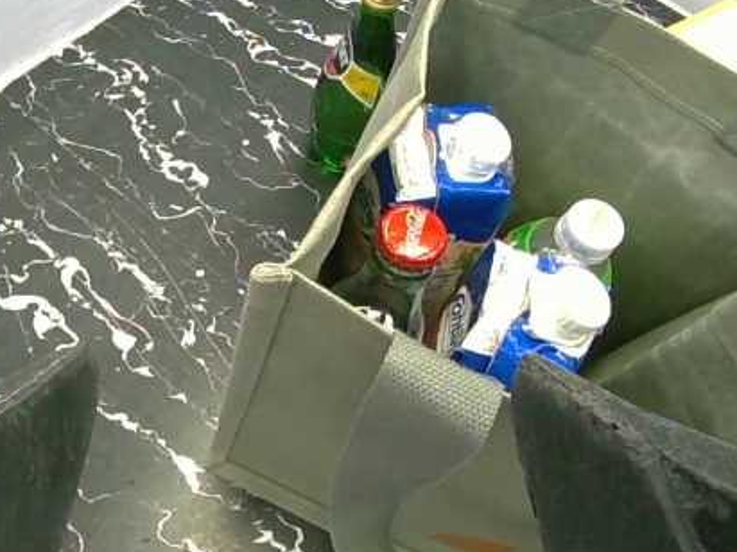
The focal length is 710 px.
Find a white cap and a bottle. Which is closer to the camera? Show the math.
White cap: at (590, 230), depth ≈ 35.4 cm
Bottle: at (350, 81), depth ≈ 52.3 cm
Depths: 35.4 < 52.3
Answer: white cap
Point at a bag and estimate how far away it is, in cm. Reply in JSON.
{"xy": [382, 443], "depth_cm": 24.2}
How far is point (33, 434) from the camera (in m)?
0.117
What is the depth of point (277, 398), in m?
0.332
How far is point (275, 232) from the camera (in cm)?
58.7
